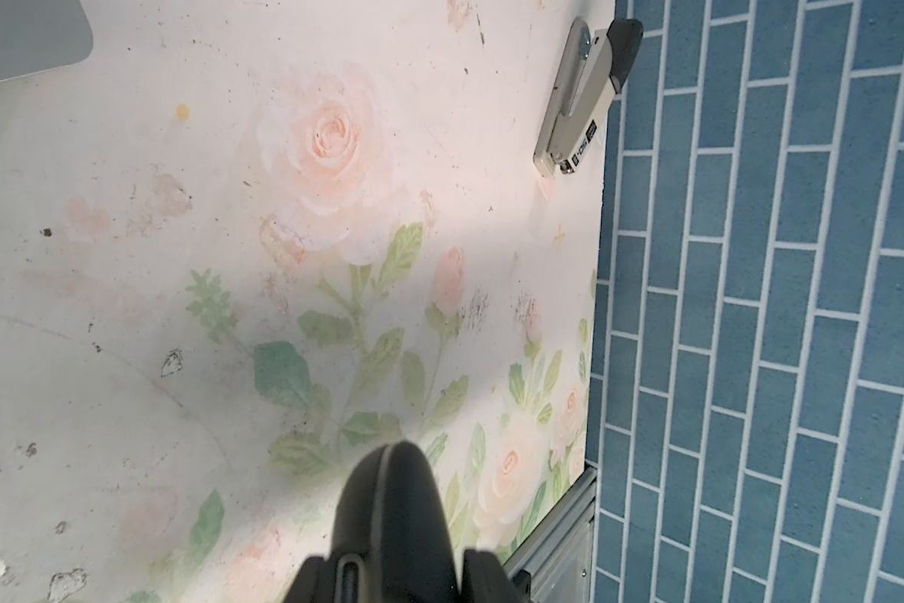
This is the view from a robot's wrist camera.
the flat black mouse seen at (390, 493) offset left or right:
left: 0.2 cm
